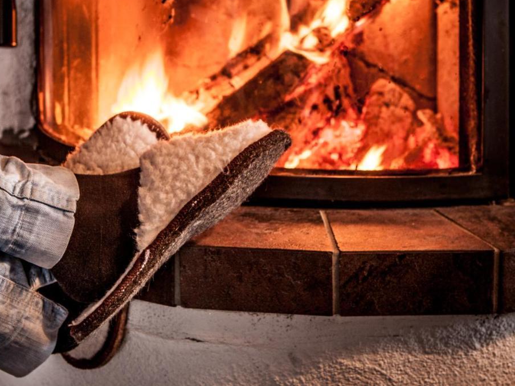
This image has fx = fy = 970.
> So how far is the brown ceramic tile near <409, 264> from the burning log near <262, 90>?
Looks like 29.0 cm.
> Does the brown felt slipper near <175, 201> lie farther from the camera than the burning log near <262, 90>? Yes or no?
no
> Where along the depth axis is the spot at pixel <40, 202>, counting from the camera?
Estimated at 86.8 cm.
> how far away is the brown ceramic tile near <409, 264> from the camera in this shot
I'd say 91.3 cm.
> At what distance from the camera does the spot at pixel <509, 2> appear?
About 103.2 cm.
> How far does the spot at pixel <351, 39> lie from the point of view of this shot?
About 108.4 cm from the camera.
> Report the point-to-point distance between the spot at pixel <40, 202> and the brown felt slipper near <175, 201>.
Roughly 12.3 cm in a straight line.
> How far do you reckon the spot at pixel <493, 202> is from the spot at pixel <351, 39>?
That's roughly 23.6 cm.
